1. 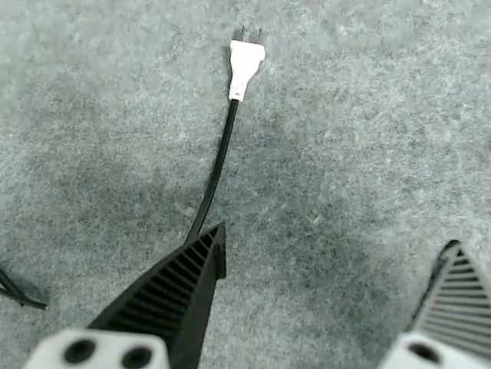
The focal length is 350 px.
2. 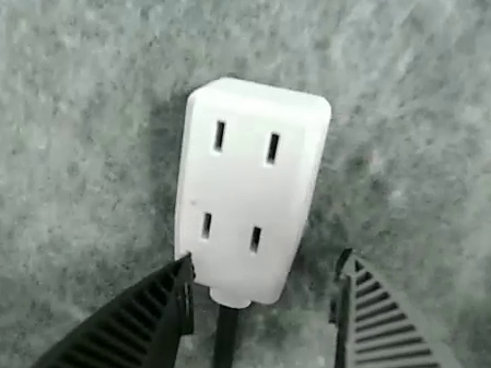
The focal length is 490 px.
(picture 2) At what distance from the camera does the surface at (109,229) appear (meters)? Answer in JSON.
{"result_m": 0.13}
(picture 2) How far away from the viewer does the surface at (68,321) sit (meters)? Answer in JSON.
{"result_m": 0.14}
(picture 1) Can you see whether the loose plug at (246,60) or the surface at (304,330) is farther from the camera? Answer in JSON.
{"result": "loose plug at (246,60)"}
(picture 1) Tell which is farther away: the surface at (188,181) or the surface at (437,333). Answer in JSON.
{"result": "surface at (188,181)"}
